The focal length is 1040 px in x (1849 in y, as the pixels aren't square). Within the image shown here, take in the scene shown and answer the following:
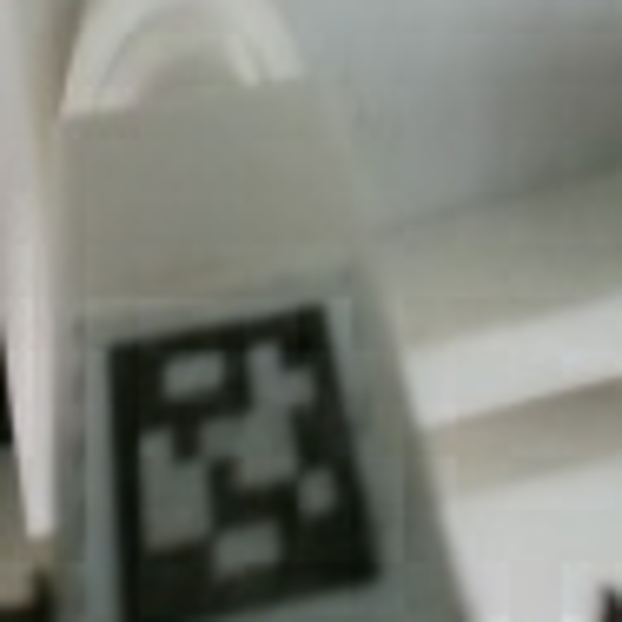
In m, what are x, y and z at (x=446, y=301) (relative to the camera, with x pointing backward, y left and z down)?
(-0.150, -0.019, -0.001)

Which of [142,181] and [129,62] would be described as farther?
[129,62]

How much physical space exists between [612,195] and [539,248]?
15 mm

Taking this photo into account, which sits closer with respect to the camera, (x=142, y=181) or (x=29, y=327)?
(x=142, y=181)

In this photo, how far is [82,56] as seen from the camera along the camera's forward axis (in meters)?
0.128

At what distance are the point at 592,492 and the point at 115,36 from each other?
2.92 inches

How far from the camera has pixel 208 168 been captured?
95mm

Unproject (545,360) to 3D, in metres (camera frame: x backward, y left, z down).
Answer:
(-0.145, -0.032, 0.004)

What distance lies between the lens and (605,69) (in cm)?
16.4

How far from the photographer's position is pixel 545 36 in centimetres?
16.1

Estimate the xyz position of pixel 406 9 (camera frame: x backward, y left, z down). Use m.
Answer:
(-0.158, -0.015, -0.026)

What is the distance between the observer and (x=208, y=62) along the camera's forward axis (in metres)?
0.129

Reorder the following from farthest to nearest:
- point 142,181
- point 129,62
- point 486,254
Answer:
point 486,254, point 129,62, point 142,181

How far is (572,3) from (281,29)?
0.053 metres

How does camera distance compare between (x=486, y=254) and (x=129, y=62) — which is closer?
(x=129, y=62)

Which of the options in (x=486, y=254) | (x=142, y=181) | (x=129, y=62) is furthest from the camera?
(x=486, y=254)

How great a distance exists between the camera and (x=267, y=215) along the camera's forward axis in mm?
92

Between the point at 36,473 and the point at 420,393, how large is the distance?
2.03 inches

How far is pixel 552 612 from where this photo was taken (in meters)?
0.152

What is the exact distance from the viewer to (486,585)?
149 millimetres

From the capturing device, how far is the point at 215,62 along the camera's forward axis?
12.9 cm

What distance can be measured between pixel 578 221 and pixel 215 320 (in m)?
0.091
